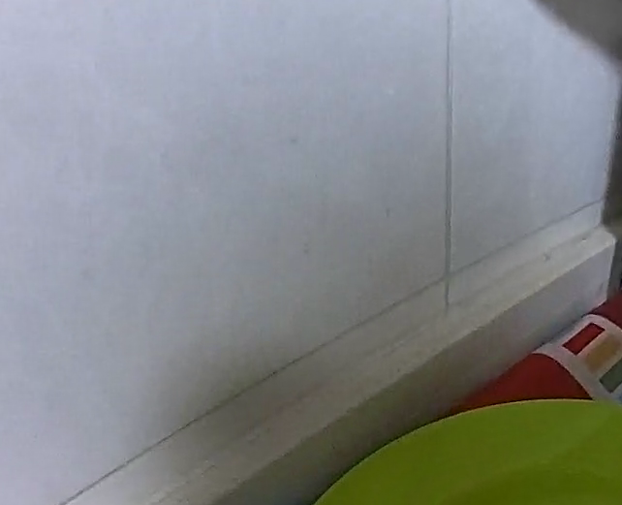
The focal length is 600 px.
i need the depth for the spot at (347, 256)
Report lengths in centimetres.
about 20.9 cm
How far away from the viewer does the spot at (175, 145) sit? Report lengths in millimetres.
about 157 mm
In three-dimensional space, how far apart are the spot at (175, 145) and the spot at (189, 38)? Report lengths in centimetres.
about 2.9 cm
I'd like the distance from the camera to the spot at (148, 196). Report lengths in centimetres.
about 15.7 cm
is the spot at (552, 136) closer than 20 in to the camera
yes
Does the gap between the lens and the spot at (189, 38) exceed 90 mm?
yes
